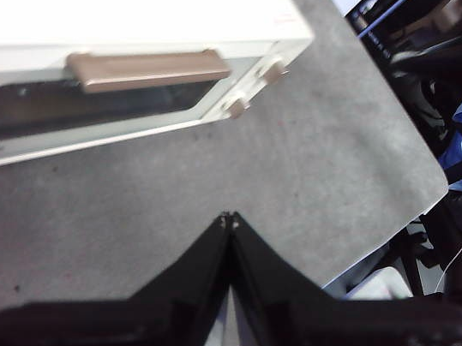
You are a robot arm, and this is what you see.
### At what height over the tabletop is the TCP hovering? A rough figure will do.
About 30 cm

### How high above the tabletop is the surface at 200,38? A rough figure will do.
About 20 cm

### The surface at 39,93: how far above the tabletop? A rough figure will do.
About 13 cm

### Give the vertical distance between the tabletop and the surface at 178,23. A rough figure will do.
About 20 cm

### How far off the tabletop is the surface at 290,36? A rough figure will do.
About 20 cm

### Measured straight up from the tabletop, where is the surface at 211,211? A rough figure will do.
About 0 cm

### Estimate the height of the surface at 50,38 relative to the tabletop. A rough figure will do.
About 20 cm

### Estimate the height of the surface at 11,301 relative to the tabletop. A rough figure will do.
About 0 cm

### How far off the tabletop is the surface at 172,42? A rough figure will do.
About 20 cm

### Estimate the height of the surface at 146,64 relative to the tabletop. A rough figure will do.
About 19 cm

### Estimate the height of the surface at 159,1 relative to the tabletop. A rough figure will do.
About 20 cm

